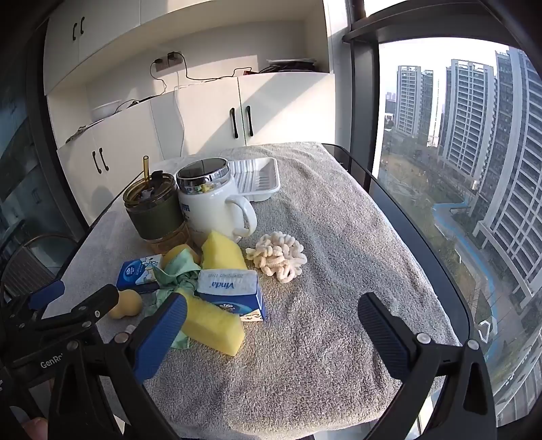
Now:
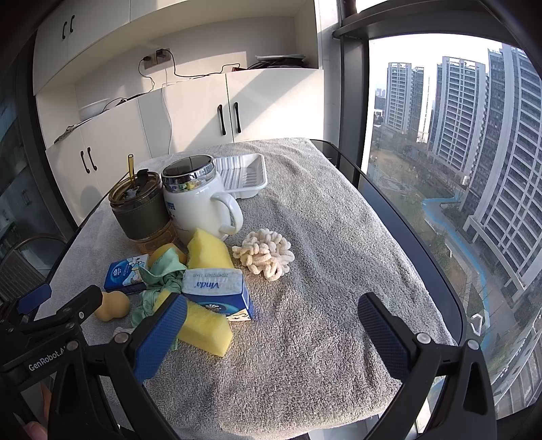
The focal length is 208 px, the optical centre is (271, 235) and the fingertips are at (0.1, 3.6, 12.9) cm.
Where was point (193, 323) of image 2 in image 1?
[207, 323]
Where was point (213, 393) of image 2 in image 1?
[223, 391]
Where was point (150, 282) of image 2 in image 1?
[164, 282]
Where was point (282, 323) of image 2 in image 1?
[293, 324]
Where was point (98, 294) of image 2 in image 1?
[114, 293]
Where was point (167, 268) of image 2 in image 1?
[182, 268]
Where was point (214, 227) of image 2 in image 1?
[228, 230]
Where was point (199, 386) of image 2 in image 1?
[209, 385]
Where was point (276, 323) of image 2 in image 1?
[288, 324]
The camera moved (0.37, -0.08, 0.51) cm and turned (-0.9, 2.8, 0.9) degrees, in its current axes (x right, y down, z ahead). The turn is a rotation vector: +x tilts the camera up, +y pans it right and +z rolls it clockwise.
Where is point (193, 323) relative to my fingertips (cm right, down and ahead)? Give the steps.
In image 1: (207, 323)
Lens distortion: too large to triangulate
Depth by eye: about 15.4 cm
Right of the camera: about -6.6 cm
Down from the camera: about 7.4 cm
From the fingertips = (right, down, depth) - fingertips = (-6.6, 7.4, 15.4) - (0.1, 3.6, 12.9) = (-6.7, 3.8, 2.5) cm
Between the fingers? no
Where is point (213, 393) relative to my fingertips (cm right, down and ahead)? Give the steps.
In image 1: (223, 391)
Lens distortion: too large to triangulate
Depth by eye: about 14.8 cm
Right of the camera: about -5.5 cm
Down from the camera: about 14.8 cm
From the fingertips = (right, down, depth) - fingertips = (-5.5, 14.8, 14.8) - (0.1, 3.6, 12.9) = (-5.6, 11.2, 1.9) cm
Between the fingers? no
